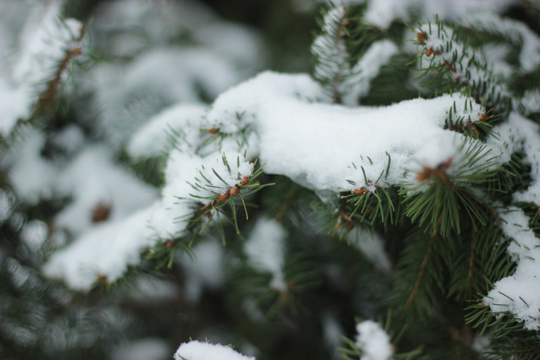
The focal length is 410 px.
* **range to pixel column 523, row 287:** 22 centimeters
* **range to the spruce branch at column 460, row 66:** 24 centimeters
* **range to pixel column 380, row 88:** 31 centimeters
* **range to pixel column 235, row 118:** 26 centimeters
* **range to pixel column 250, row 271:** 35 centimeters
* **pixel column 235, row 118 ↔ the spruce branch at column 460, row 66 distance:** 14 centimeters
